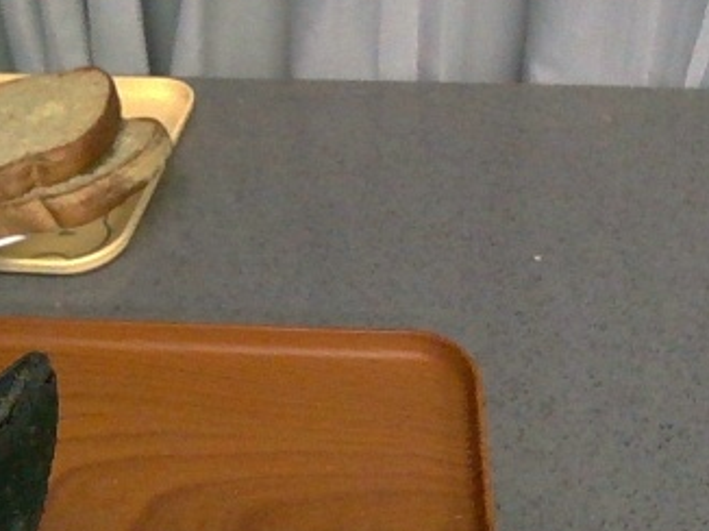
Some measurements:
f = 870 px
[INFO] foreground pick, the point at 257,529 vs the point at 538,40: The point at 257,529
[INFO] farther item, the point at 416,216 vs the point at 655,92: The point at 655,92
[INFO] estimated depth of the point at 283,194: 559 millimeters
